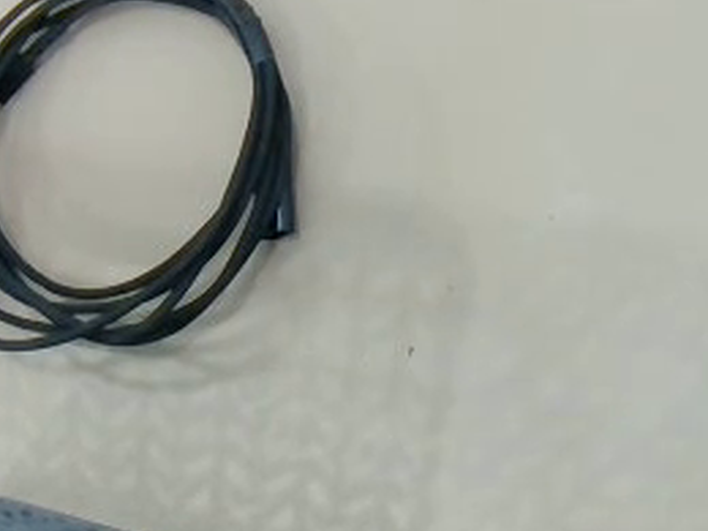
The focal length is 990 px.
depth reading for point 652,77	34.8 cm
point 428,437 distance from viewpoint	34.9 cm
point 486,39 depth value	36.7 cm
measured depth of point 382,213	36.7 cm
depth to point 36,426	39.5 cm
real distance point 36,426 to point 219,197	12.2 cm
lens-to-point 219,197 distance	38.6 cm
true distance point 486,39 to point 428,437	15.1 cm
